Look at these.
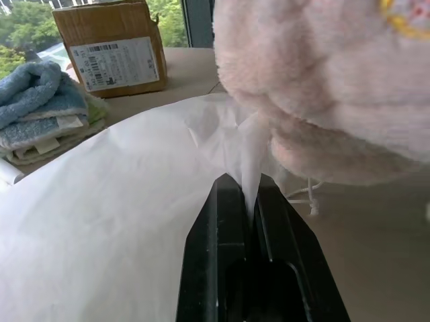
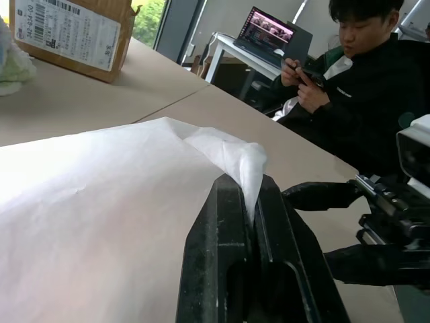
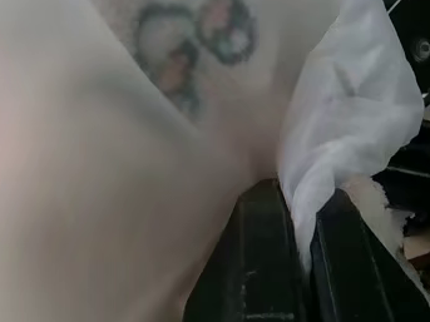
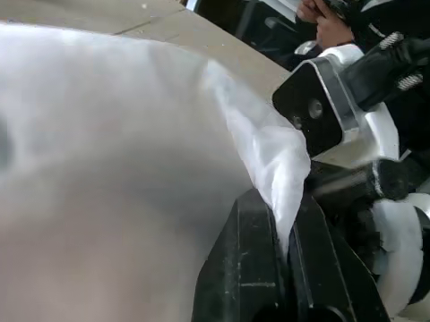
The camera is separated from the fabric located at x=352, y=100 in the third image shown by 9.0 cm.
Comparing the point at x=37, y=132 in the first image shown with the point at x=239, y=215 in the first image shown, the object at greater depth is the point at x=37, y=132 in the first image shown.
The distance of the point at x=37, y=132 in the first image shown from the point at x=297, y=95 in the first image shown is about 32.1 cm.
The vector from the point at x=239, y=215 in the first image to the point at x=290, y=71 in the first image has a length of 4.1 cm.
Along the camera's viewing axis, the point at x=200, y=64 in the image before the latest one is 9.2 cm out.
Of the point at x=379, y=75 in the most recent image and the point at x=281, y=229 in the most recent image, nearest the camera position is the point at x=281, y=229 in the most recent image.
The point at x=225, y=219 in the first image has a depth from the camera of 6.6 cm.
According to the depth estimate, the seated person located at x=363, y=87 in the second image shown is 86.1 cm from the camera.
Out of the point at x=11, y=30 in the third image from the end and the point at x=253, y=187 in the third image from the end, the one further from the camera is the point at x=11, y=30 in the third image from the end.
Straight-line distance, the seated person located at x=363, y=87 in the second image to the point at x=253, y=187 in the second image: 95.5 cm.
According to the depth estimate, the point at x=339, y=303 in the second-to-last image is 6.1 cm from the camera.
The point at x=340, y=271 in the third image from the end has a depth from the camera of 13.7 cm.
